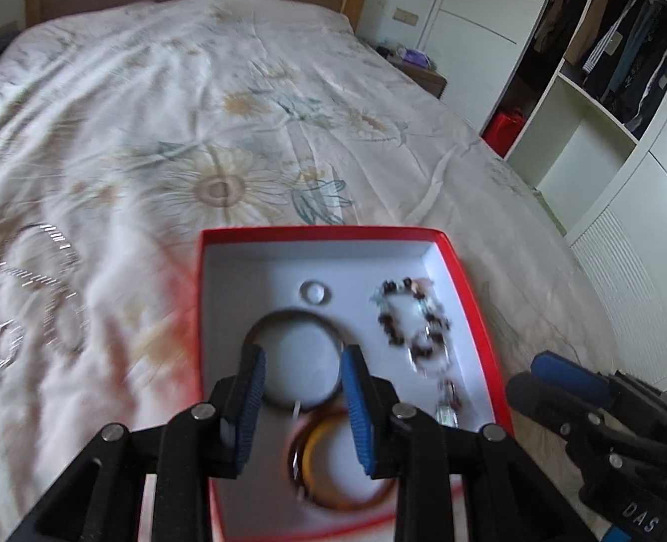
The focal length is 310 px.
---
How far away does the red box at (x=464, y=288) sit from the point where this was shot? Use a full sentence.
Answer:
The red box at (x=464, y=288) is at a depth of 23.8 centimeters.
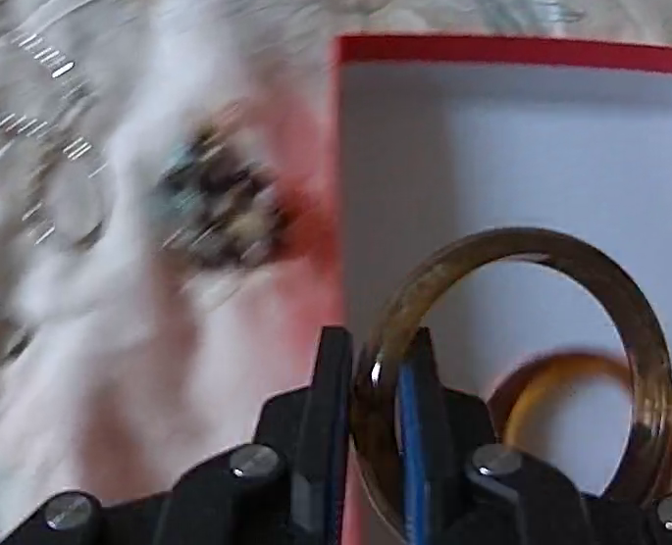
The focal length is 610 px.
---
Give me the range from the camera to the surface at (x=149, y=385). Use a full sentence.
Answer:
The distance from the camera to the surface at (x=149, y=385) is 20.5 centimeters.
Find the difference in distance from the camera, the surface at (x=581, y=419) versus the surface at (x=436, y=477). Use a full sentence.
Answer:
The depth of the surface at (x=581, y=419) minus the depth of the surface at (x=436, y=477) comes out to 12.5 centimeters.
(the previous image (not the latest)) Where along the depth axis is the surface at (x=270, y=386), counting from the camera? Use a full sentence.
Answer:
Relative to the camera, the surface at (x=270, y=386) sits at a depth of 18.8 centimeters.
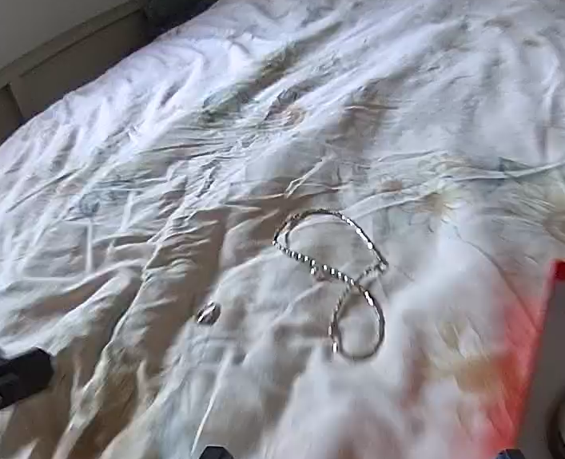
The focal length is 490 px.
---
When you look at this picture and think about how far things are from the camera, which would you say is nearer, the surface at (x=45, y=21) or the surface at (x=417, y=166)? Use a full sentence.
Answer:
Checking the surface at (x=45, y=21) against the surface at (x=417, y=166), the one with less depth is the surface at (x=417, y=166).
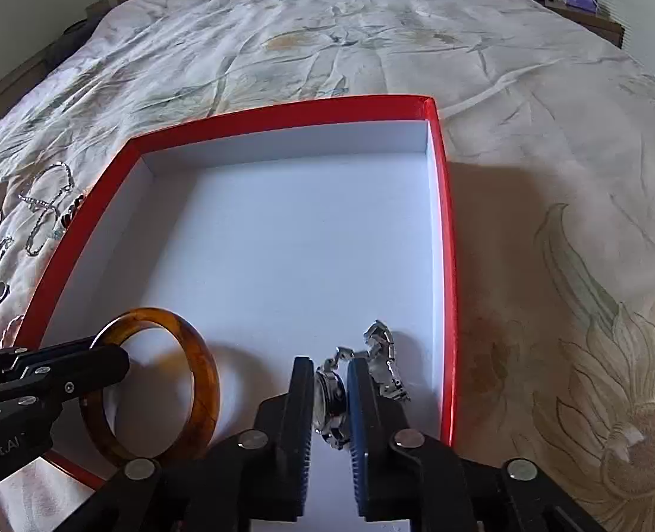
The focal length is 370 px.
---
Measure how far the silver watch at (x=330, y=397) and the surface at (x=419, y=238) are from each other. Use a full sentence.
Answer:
In the real scene, the silver watch at (x=330, y=397) and the surface at (x=419, y=238) are separated by 9.1 centimeters, point to point.
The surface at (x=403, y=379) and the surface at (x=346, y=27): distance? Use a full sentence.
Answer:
From the surface at (x=403, y=379) to the surface at (x=346, y=27) it is 48.0 centimeters.
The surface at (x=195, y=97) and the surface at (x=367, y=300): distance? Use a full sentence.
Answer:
The straight-line distance between the surface at (x=195, y=97) and the surface at (x=367, y=300) is 30.0 centimeters.
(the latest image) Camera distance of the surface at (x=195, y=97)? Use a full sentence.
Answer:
The camera is separated from the surface at (x=195, y=97) by 33.2 centimeters.
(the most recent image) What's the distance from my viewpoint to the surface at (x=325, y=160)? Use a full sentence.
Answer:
From where the picture was taken, the surface at (x=325, y=160) is about 21.5 centimeters away.
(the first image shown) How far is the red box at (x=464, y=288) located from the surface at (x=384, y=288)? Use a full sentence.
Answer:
Measured in 3D, the distance from the red box at (x=464, y=288) to the surface at (x=384, y=288) is 6.7 centimeters.
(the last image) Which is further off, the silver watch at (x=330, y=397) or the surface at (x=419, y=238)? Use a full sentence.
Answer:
Of the pair the silver watch at (x=330, y=397) and the surface at (x=419, y=238), the one farther out is the surface at (x=419, y=238).
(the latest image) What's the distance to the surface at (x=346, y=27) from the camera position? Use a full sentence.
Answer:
Seen from the camera, the surface at (x=346, y=27) lies at a depth of 43.3 centimeters.
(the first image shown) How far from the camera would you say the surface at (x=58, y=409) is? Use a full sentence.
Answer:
The surface at (x=58, y=409) is at a depth of 12.6 centimeters.
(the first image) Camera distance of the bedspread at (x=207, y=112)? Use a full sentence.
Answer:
From where the picture was taken, the bedspread at (x=207, y=112) is about 35.4 centimeters away.
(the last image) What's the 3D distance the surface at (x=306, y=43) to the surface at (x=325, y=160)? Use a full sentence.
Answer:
The distance of the surface at (x=306, y=43) from the surface at (x=325, y=160) is about 28.0 centimeters.
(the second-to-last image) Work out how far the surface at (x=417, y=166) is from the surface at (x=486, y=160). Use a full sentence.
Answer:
A straight line from the surface at (x=417, y=166) to the surface at (x=486, y=160) would be 6.5 centimeters long.
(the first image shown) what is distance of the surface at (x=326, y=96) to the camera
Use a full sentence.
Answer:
The camera depth at the surface at (x=326, y=96) is 47.1 centimeters.
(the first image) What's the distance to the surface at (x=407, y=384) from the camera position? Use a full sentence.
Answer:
Looking through the camera, the surface at (x=407, y=384) is about 21.5 centimeters away.
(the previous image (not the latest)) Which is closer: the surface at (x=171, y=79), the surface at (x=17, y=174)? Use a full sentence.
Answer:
Comparing how far the surface at (x=171, y=79) and the surface at (x=17, y=174) are from the camera, the nearer is the surface at (x=17, y=174).
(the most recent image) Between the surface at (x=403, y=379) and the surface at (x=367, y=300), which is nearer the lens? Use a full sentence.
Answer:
Between the surface at (x=367, y=300) and the surface at (x=403, y=379), the lens is nearest to the surface at (x=403, y=379).
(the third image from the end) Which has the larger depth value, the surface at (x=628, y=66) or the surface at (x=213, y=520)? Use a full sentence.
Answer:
Of the surface at (x=628, y=66) and the surface at (x=213, y=520), the more distant from the viewpoint is the surface at (x=628, y=66).
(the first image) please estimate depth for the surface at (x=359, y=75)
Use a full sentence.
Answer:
The estimated depth of the surface at (x=359, y=75) from the camera is 63.4 centimeters.
